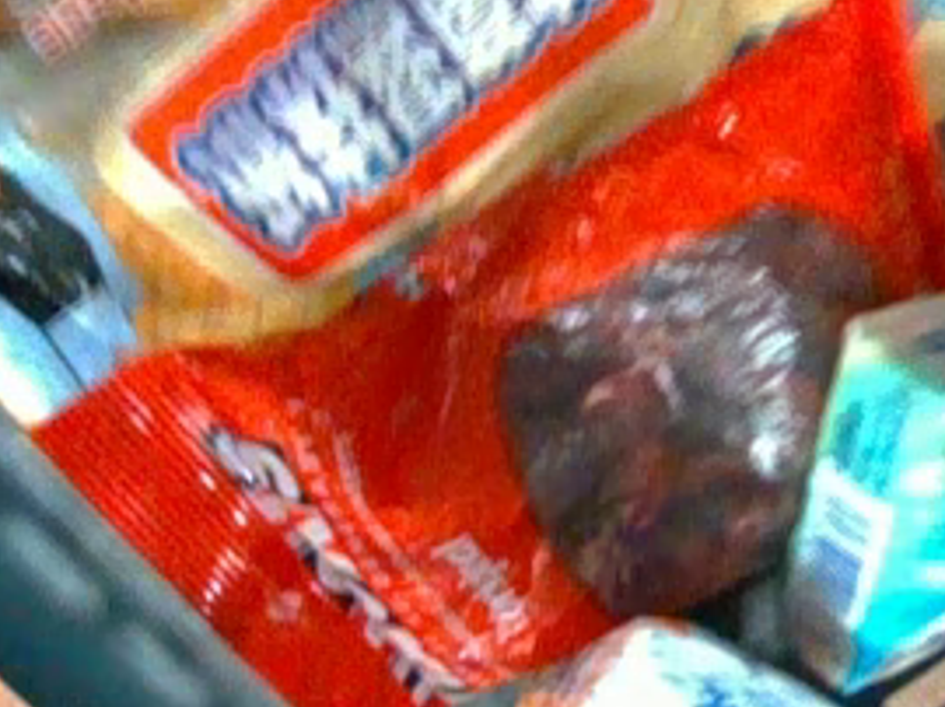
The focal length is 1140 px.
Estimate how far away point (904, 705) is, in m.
0.235
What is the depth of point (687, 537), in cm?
21.2
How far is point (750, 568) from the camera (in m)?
0.220
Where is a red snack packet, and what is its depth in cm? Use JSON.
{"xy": [330, 474], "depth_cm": 19.6}
